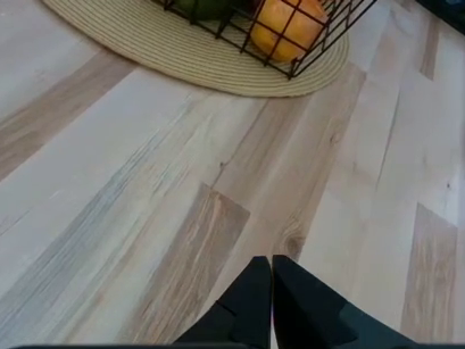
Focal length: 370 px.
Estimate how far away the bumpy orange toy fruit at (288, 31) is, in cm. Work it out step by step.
True size: about 6.3 cm
Opposite edges: (251, 31), (320, 31)
Size in the image = 320 - 251 = 69 px
Depth = focal length * true size / size in the image = 370 * 6.3 / 69 = 33.8 cm
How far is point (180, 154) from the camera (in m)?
0.260
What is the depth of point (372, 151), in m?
0.348
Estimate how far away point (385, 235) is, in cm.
29.9
